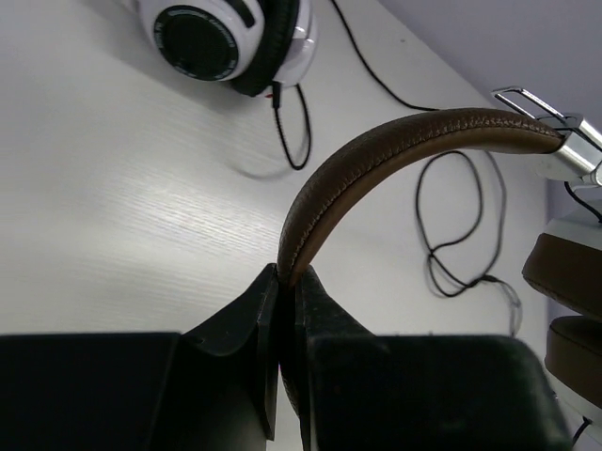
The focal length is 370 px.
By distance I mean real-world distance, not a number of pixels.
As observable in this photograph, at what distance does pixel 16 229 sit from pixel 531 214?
2.632 feet

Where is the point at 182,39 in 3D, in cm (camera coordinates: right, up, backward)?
(-9.2, 14.5, -27.7)

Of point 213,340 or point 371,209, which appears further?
point 371,209

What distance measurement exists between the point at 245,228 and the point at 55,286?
157 mm

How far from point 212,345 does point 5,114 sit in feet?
0.922

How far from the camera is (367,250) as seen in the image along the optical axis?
0.441 meters

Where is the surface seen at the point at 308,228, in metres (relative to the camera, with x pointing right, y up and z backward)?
(0.002, 0.001, -0.115)

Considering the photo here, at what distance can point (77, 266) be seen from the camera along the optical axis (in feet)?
0.873

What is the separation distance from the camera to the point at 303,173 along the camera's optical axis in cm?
39.8

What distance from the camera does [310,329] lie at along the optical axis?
8.0 centimetres

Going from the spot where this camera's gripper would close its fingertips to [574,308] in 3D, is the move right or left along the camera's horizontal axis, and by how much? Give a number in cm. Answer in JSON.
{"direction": "right", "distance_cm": 11.9}

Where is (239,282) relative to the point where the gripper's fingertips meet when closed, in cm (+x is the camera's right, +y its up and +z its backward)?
(-5.3, -3.1, -19.0)

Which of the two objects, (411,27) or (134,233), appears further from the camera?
(411,27)

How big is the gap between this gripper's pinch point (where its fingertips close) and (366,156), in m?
0.059

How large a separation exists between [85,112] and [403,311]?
1.313ft

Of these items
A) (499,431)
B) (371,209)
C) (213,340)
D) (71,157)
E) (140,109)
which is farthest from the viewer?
(371,209)

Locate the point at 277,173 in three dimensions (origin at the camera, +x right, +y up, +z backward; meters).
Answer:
(-0.027, 0.059, -0.378)

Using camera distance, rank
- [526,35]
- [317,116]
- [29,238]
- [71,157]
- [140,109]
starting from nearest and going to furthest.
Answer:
[29,238]
[71,157]
[140,109]
[317,116]
[526,35]

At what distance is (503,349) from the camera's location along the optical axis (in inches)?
1.31

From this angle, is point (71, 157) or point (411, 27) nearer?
point (71, 157)

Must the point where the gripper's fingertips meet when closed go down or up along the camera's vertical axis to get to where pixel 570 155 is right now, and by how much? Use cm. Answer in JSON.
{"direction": "up", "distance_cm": 4.2}

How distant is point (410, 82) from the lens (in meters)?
0.535

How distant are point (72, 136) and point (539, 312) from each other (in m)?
0.781

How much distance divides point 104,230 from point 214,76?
0.153 metres

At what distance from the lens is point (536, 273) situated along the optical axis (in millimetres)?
165

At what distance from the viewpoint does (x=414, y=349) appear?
0.033 m

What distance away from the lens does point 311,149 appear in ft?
1.343
